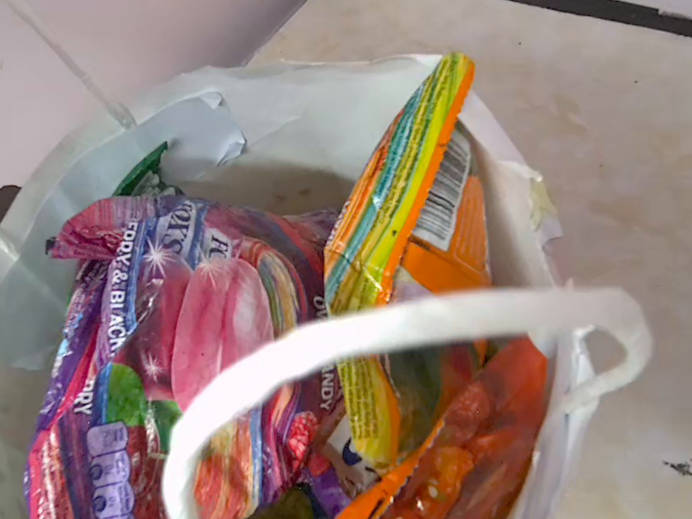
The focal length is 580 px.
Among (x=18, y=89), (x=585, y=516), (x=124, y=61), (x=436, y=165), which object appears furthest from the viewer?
(x=124, y=61)

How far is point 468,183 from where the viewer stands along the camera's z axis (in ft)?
0.666

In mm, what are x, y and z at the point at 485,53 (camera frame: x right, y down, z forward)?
(122, -177, 579)

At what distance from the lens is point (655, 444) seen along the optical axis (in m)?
0.371

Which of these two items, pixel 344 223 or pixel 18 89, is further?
pixel 18 89

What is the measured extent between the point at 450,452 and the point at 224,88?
15.1 centimetres

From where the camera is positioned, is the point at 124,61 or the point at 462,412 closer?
the point at 462,412

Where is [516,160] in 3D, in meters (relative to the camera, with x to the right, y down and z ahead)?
(0.050, -0.028, 0.193)

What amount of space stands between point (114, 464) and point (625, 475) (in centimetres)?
31.1

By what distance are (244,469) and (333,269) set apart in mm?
68

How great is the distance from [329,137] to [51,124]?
18.70 inches

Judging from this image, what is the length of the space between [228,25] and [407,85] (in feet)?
1.841

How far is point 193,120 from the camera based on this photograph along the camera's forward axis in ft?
0.767

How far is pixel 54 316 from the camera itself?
8.62 inches

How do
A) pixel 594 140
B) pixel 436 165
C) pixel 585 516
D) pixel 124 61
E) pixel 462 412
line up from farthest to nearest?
pixel 124 61, pixel 594 140, pixel 585 516, pixel 436 165, pixel 462 412

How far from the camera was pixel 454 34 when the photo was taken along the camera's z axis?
60.6 cm

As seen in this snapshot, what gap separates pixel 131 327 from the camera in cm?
16.5

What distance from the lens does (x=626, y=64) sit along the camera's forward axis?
0.525m

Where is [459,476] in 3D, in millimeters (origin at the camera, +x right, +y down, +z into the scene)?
(30, 57, 167)

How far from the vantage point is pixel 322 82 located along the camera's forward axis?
0.767 feet

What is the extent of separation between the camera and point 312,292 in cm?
19.5

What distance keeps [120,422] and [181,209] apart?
6.7 centimetres

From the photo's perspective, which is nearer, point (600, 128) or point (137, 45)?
point (600, 128)
